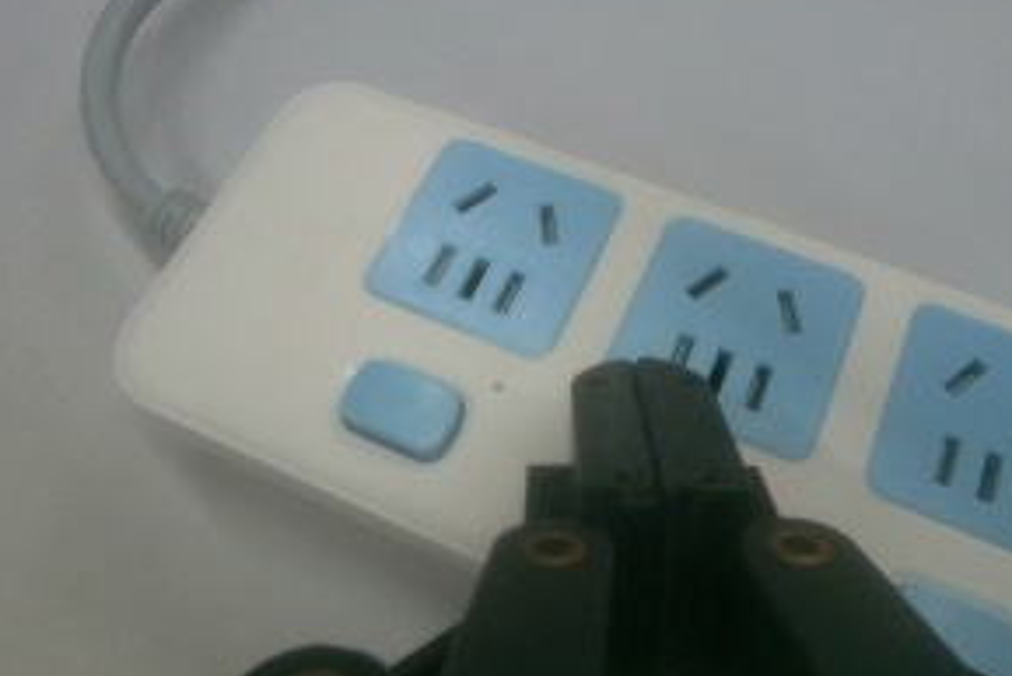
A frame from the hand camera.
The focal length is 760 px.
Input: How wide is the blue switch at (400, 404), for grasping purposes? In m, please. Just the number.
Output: 0.013
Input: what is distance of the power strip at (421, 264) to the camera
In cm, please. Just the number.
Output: 12.7
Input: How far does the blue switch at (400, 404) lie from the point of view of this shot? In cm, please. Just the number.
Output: 11.6
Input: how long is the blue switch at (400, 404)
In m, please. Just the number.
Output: 0.018
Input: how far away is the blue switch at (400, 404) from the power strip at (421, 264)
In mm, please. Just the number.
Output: 25
